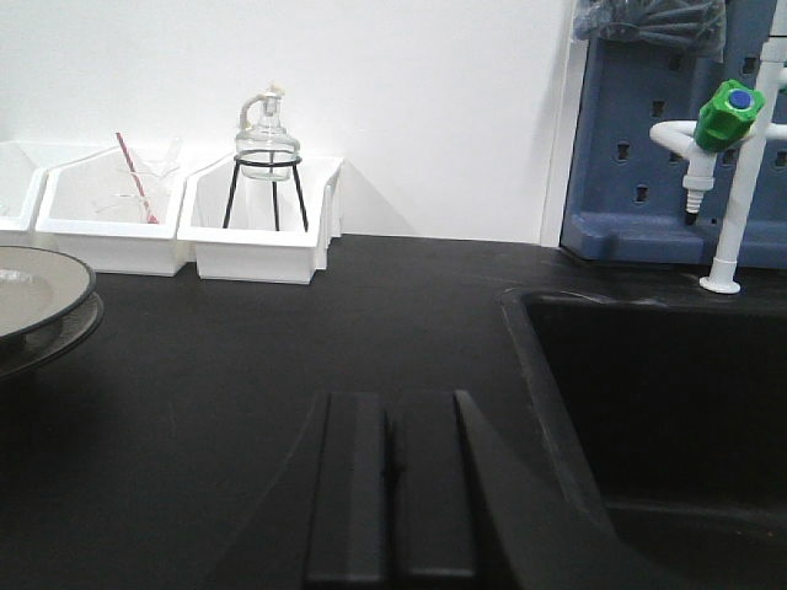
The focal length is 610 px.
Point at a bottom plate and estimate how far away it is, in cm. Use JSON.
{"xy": [47, 343], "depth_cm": 43.6}
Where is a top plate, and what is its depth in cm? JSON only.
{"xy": [44, 283], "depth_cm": 51.6}
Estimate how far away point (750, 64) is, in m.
0.775
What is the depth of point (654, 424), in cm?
73.9
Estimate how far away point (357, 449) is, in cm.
9.7
